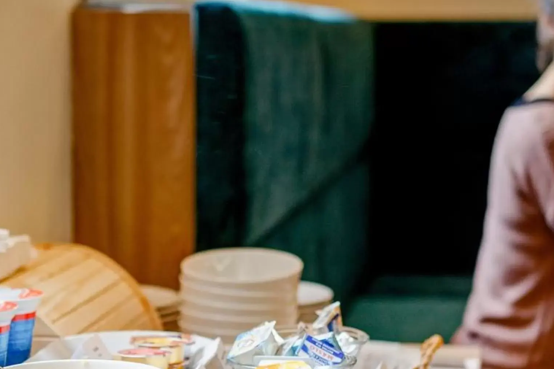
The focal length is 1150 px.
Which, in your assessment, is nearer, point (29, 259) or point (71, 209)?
point (29, 259)

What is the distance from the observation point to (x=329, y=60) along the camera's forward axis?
3067 mm

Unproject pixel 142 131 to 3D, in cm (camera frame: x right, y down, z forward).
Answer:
(-28, -11, 237)

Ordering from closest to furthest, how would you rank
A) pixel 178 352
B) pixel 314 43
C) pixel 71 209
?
pixel 178 352 → pixel 71 209 → pixel 314 43

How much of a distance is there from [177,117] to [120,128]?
0.12 meters

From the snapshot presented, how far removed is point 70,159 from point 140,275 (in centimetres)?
28

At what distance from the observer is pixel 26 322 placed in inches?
48.7

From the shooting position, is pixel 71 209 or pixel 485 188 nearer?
pixel 71 209

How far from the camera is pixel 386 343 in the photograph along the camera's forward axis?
6.05 feet

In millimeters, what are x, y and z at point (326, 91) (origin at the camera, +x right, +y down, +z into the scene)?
(124, -238, 3002)

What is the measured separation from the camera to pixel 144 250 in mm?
2403

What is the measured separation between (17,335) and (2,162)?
821 millimetres

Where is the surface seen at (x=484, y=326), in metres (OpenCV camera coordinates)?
(0.41, 0.28, 2.33)

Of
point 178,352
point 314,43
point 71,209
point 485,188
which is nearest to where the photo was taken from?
point 178,352

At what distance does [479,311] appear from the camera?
238 centimetres

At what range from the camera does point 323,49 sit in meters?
3.00

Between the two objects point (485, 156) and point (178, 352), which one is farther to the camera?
point (485, 156)

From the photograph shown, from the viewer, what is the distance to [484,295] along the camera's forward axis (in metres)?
2.39

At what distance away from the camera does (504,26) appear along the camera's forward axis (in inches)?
160

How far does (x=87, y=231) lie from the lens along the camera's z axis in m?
2.42

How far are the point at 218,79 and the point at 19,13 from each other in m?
0.44

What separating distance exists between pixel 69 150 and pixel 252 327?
0.82m

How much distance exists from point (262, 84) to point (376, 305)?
1131 millimetres
